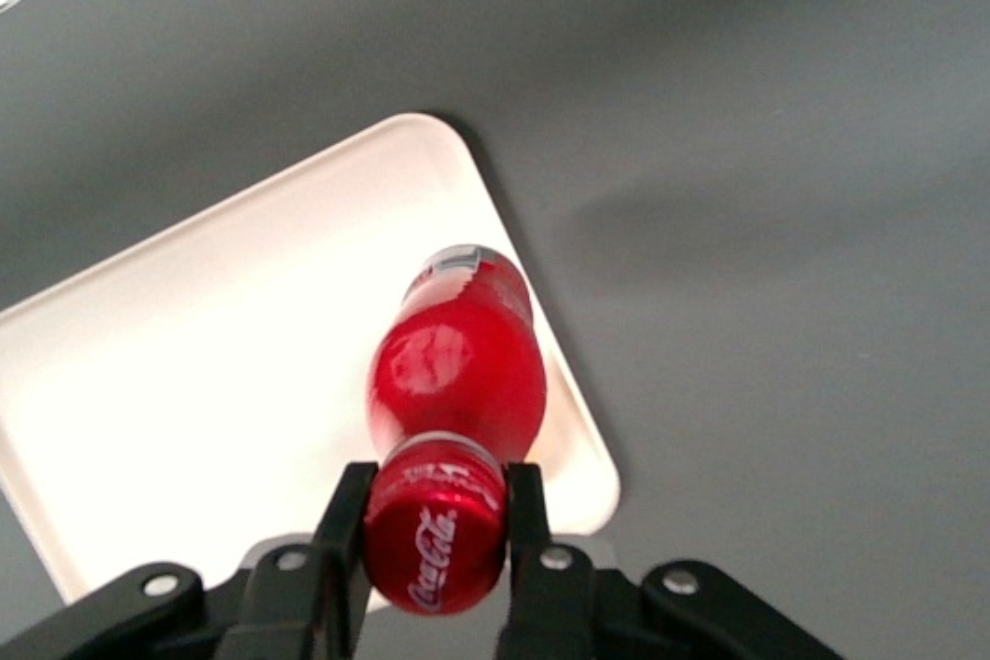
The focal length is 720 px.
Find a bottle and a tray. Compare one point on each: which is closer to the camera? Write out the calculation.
Bottle: at (455, 385), depth ≈ 16.4 cm
Tray: at (161, 409), depth ≈ 43.6 cm
Compare the depths: 16.4 < 43.6
Closer: bottle
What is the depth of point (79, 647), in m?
0.090
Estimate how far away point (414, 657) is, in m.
0.446
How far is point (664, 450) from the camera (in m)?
0.406
